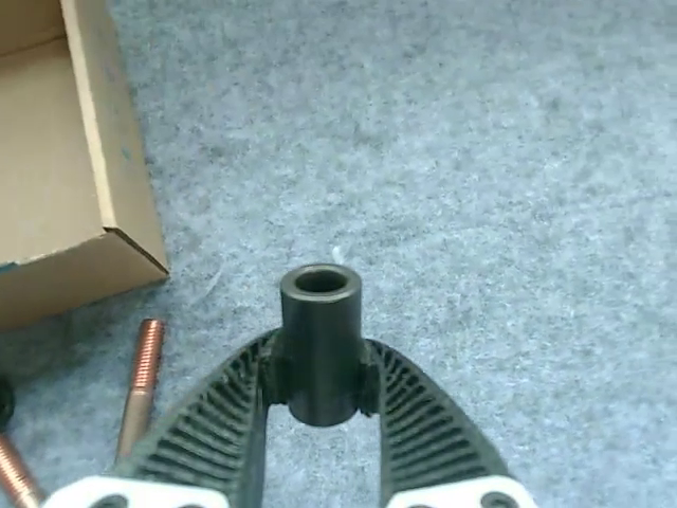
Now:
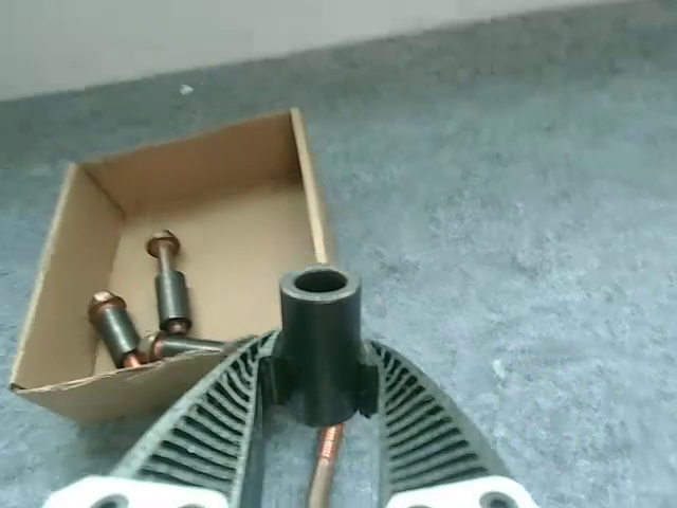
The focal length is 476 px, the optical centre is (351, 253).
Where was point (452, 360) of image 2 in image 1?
[287, 253]
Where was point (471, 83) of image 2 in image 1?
out of view
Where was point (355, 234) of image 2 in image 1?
[171, 111]
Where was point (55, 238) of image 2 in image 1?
out of view
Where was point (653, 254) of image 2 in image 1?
[504, 111]
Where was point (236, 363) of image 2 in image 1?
on the gripper
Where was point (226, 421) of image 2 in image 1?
on the gripper
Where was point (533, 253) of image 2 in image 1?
[379, 120]
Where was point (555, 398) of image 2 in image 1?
[398, 279]
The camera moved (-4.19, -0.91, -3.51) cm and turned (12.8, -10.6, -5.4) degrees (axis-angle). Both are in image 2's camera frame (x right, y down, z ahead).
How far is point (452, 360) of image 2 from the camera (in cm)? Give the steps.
Match in image 1: (287, 253)
Lens distortion: small
Corrected for the turn = (287, 253) rotated by (-12.8, 10.6, 5.4) degrees = (370, 359)
Disparity in x = 370 - 452 = -82 px
Pixels from centre = 370 - 351 = 19 px
Depth = (focal length · move right - pixels from centre · move ahead) / disparity = (476 · (-4.19) - 19 · (-3.51)) / (-82) = (-1994.44 - (-66.69)) / (-82) = -1927.75 / (-82) = 23.5 cm
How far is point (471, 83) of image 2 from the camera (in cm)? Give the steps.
Match in image 1: out of view, so can't triangulate
Depth by eye ≈ 36.0 cm
